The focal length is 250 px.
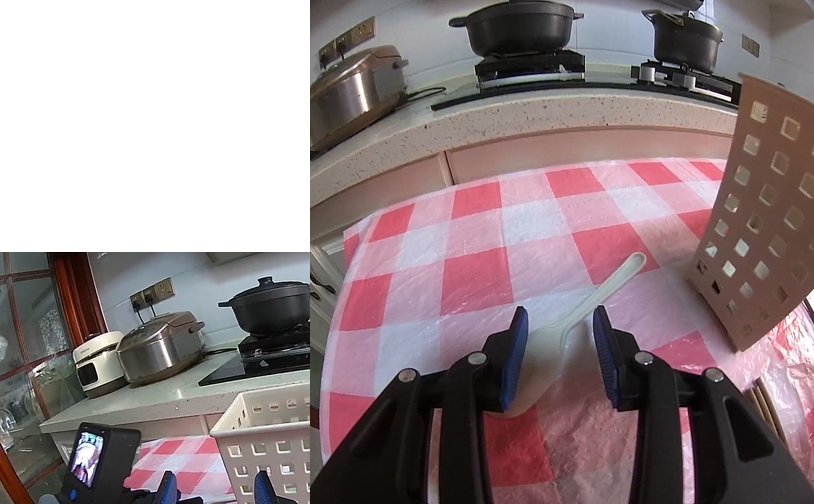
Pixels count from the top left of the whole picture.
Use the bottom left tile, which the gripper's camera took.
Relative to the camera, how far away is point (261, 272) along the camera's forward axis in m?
0.855

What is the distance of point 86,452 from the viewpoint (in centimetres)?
21.4

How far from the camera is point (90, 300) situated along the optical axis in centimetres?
136.1

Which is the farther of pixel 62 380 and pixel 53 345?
pixel 62 380

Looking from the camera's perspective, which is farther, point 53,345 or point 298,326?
point 53,345

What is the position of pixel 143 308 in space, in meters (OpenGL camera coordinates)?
(-0.070, 0.351, -1.224)

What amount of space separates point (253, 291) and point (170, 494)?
1.952 ft

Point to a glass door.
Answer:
(4,353)

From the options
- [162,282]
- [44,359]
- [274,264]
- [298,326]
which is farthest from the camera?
[44,359]

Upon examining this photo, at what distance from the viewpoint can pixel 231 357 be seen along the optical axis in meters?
0.824

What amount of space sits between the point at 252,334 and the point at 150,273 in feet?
2.357

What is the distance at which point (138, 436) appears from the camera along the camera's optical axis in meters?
0.205

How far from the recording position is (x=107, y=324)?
55.82 inches

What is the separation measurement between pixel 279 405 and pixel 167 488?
0.493ft

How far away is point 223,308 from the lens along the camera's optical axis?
99.6 cm

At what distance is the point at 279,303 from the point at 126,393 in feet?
1.839

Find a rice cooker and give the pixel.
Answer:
[160, 345]

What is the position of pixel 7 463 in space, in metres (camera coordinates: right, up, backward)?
(-0.687, -0.332, -0.927)

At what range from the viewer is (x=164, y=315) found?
0.914 m
